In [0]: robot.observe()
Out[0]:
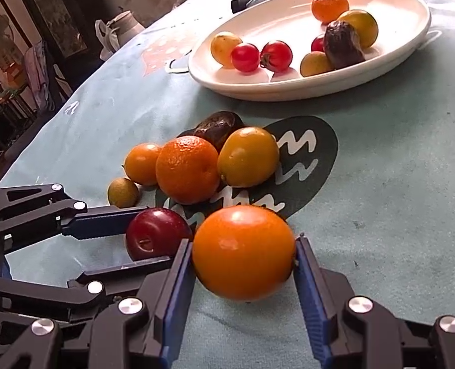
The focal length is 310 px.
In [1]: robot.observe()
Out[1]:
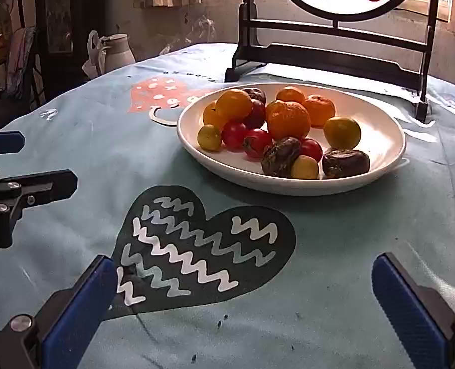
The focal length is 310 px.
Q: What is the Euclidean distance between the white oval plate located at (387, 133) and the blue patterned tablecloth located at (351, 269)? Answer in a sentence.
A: The 3D distance between the white oval plate located at (387, 133) and the blue patterned tablecloth located at (351, 269) comes to 19.7 cm.
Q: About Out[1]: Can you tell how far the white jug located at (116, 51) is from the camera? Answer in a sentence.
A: The white jug located at (116, 51) lies at roughly 101.5 cm from the camera.
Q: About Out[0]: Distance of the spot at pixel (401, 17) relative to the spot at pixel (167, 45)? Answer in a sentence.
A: Measured point to point, the spot at pixel (167, 45) and the spot at pixel (401, 17) are 35.0 cm apart.
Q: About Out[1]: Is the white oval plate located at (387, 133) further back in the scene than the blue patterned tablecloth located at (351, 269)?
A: Yes
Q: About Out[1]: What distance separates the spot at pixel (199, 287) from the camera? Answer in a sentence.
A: The z-distance from the camera to the spot at pixel (199, 287) is 20.3 cm.
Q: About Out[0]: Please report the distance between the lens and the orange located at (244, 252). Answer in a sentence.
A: The orange located at (244, 252) is at a depth of 10.4 cm.
